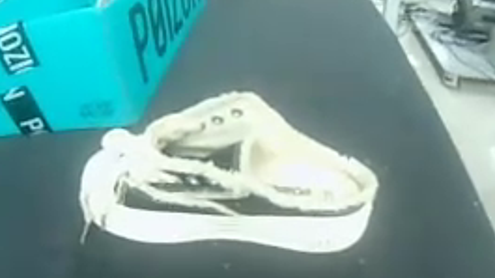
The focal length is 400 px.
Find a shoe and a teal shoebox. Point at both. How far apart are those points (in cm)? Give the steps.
Shoe: at (243, 194), depth ≈ 27.1 cm
Teal shoebox: at (68, 55), depth ≈ 36.1 cm
Difference in the image plane ≈ 25.5 cm
Depth difference = 36.1 − 27.1 = 9.0 cm
Total distance = √(difference in the image plane² + depth difference²) = √(25.5² + 9.0²) = 27.0 cm
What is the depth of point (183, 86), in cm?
51.4
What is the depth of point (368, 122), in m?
0.456
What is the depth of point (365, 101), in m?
0.485
